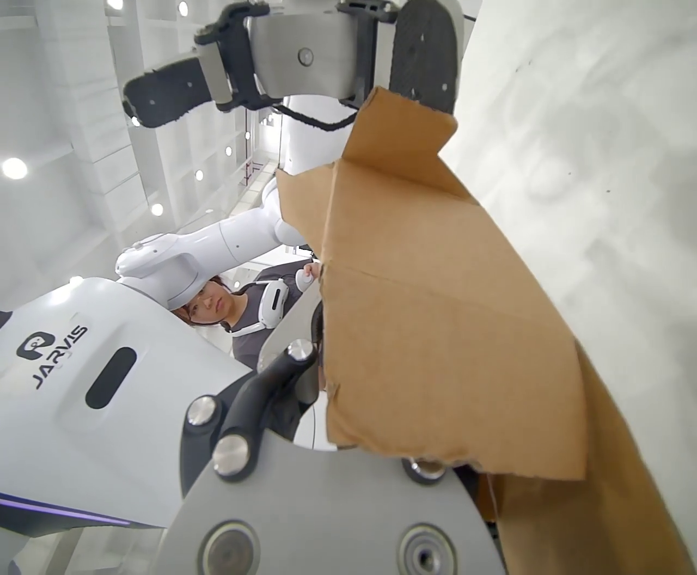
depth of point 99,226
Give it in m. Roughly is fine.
4.1 meters

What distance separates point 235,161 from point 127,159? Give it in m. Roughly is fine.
2.8 meters

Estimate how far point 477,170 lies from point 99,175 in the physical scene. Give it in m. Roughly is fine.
5.3 meters

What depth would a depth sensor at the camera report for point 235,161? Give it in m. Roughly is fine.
6.6 meters

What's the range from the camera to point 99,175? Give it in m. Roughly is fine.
3.7 meters

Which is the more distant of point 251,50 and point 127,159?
Point 127,159

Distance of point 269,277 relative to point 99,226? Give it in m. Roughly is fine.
4.9 meters

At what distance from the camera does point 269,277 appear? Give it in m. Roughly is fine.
0.9 meters

